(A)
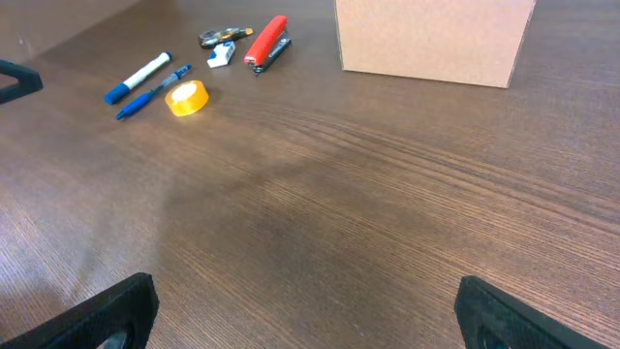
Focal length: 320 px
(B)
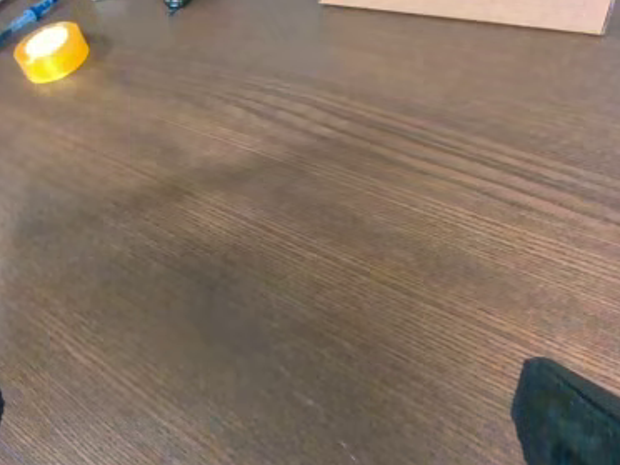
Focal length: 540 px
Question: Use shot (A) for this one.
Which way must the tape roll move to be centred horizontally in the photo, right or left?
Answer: right

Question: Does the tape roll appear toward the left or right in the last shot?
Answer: left

